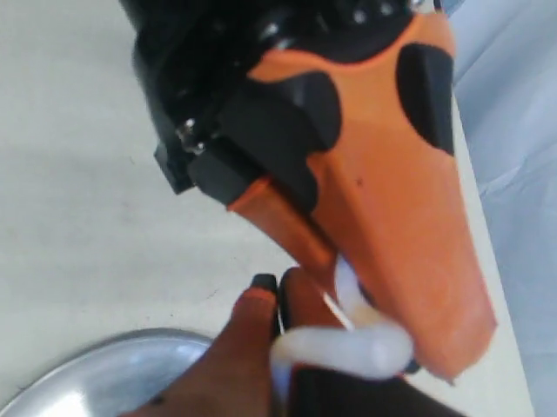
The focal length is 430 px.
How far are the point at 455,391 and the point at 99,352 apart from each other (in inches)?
15.36

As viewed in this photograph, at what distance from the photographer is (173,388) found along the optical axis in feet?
0.22

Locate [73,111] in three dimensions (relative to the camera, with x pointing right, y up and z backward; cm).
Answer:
(-17.0, 6.5, -36.2)

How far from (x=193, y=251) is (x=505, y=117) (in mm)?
566

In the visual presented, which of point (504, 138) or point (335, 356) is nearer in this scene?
point (335, 356)

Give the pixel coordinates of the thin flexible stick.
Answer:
(335, 309)

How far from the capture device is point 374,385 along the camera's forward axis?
66mm

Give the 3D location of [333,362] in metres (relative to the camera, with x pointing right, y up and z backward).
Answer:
(0.010, -0.029, -0.073)

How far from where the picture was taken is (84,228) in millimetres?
338

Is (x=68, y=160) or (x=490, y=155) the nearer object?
(x=68, y=160)

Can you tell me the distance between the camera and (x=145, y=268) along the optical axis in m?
0.35

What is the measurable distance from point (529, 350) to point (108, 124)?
631 mm

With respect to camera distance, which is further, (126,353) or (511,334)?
(511,334)

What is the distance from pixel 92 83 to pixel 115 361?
23.1 cm

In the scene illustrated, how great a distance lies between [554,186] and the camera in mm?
613

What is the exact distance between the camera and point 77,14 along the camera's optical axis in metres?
0.39

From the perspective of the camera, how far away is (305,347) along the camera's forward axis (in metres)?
0.08

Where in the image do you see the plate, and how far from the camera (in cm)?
(114,374), 31.0 cm

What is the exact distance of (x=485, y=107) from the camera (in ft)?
2.39
